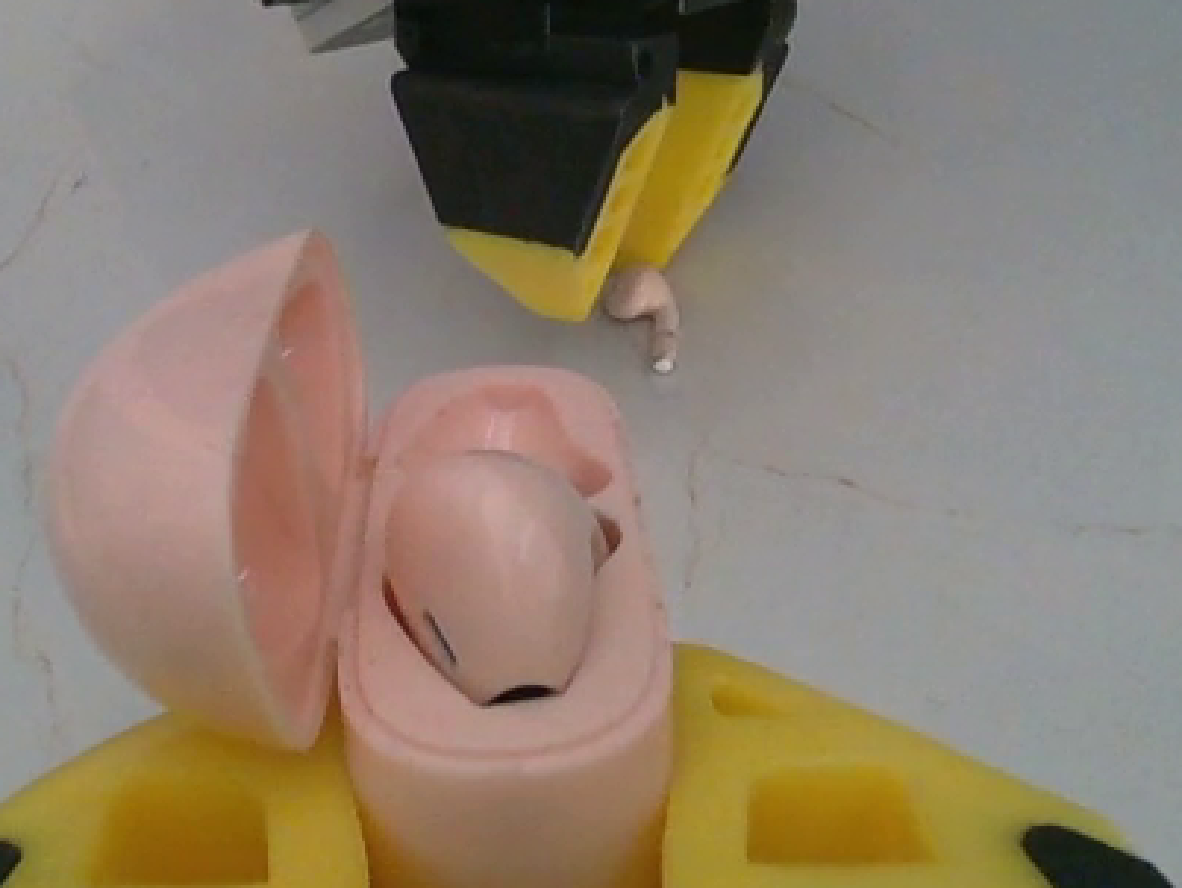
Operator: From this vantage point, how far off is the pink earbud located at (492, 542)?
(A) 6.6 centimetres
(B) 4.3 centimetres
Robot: A
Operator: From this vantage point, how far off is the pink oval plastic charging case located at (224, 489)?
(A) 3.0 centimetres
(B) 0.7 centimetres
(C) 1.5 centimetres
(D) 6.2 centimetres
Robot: D
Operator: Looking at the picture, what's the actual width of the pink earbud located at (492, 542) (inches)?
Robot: 0.5 inches
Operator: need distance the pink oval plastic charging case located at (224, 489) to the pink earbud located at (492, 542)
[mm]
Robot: 15 millimetres
